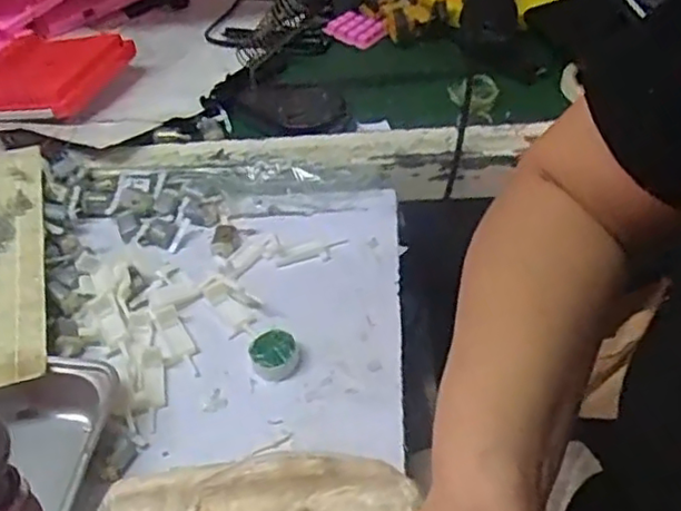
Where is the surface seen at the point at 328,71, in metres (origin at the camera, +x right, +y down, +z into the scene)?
(-0.013, -0.190, 0.724)

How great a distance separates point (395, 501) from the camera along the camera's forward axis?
1.211ft

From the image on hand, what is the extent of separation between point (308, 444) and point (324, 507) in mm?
62

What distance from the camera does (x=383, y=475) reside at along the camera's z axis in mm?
376

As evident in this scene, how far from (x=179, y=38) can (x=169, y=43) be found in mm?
17

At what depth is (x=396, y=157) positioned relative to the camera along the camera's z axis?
1.984 ft

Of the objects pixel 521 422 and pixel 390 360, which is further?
pixel 390 360

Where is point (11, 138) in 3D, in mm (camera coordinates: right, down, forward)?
(-323, -116, 645)

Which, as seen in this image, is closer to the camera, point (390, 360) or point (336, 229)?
point (390, 360)

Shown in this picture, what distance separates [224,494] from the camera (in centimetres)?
36.9

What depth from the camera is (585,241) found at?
1.203ft

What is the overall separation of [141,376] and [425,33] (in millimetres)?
483

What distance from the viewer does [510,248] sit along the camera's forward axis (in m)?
0.386

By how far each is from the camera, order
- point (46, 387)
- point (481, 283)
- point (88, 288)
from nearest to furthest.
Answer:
point (481, 283) < point (46, 387) < point (88, 288)

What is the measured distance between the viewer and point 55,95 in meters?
0.641

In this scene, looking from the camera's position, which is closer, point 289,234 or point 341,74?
point 289,234

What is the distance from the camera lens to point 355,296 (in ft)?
1.677

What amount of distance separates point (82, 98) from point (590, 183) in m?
0.496

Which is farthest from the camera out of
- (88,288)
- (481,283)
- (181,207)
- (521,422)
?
(181,207)

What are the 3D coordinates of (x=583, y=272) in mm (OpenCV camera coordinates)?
(119, 9, 362)

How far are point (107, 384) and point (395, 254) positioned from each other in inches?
9.37

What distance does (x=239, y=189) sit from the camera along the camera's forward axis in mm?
597

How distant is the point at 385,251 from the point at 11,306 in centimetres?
28.3
